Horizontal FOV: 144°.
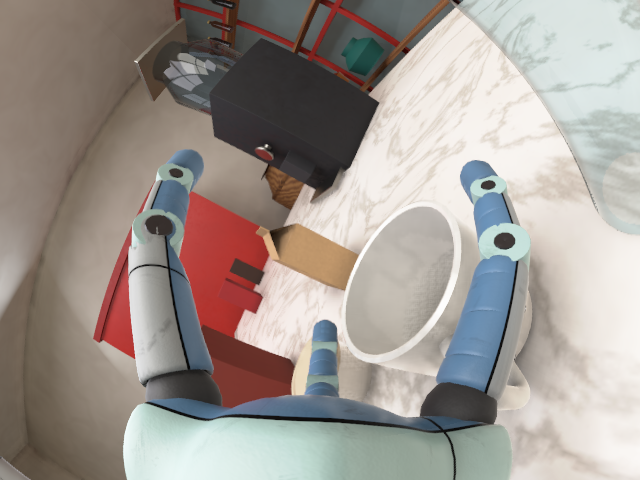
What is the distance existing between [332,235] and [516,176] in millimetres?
437

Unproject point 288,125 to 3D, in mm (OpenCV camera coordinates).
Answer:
(-90, -328, 677)

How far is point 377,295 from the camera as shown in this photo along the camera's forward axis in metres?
0.18

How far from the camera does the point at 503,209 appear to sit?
2.87 inches

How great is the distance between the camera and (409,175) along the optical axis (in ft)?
1.21

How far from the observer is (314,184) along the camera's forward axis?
960 mm

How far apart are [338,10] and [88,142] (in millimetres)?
2739

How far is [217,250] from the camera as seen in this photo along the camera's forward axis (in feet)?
5.14

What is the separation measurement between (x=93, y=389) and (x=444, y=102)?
11.537 feet

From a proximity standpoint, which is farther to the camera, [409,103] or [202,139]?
[202,139]

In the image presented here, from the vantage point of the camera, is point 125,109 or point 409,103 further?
point 125,109

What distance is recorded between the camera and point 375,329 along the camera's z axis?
16.0 centimetres

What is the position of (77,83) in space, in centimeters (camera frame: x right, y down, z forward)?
(-212.7, -137.3, 118.5)

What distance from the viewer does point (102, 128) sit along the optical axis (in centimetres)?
187.4

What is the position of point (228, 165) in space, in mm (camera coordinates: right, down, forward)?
(-904, -736, 2335)

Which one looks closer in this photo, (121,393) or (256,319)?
(256,319)

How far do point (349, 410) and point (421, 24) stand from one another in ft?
6.34

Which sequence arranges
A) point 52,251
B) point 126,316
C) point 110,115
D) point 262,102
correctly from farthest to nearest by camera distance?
point 110,115
point 52,251
point 126,316
point 262,102

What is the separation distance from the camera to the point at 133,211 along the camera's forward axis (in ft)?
6.56

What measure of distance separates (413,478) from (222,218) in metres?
1.71

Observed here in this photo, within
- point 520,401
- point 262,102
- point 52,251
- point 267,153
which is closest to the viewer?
point 520,401

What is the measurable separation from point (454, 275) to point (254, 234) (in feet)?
5.37

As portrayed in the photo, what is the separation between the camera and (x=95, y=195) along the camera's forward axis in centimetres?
185.3
